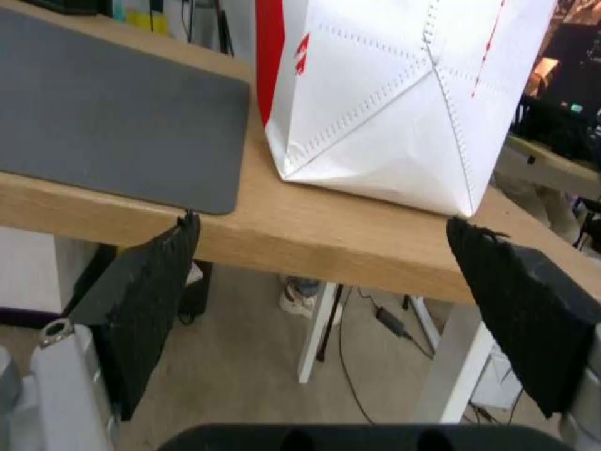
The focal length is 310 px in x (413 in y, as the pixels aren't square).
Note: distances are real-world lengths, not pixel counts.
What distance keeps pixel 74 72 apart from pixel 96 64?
0.165 ft

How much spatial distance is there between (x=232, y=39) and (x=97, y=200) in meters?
2.60

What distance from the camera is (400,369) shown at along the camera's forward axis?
4.176ft

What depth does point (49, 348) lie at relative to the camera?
67mm

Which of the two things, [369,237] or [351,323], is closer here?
[369,237]

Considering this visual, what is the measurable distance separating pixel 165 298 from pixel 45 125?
0.20 metres

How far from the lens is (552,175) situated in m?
0.99

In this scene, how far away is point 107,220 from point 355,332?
1.27m

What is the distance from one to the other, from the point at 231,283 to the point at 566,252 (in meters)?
1.21

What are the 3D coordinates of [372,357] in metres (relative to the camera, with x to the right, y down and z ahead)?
(0.303, 0.412, 1.275)

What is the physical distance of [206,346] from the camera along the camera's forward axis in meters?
1.08

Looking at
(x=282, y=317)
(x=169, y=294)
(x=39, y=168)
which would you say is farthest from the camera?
(x=282, y=317)

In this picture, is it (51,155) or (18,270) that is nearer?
(51,155)

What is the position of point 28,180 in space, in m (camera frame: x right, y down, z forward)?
(-0.155, -0.019, 0.174)

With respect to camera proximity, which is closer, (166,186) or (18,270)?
(166,186)

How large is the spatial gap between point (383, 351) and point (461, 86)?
47.57 inches

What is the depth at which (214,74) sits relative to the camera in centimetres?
50.2

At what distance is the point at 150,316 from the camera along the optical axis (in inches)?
3.52

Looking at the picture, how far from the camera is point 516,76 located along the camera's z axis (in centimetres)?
24.7

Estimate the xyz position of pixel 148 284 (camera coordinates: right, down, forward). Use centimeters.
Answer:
(-4.4, 1.3, 9.0)

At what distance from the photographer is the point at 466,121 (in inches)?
9.83

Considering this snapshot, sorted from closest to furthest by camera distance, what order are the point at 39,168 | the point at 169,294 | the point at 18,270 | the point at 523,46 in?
the point at 169,294, the point at 39,168, the point at 523,46, the point at 18,270

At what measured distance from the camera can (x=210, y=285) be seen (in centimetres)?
128.7
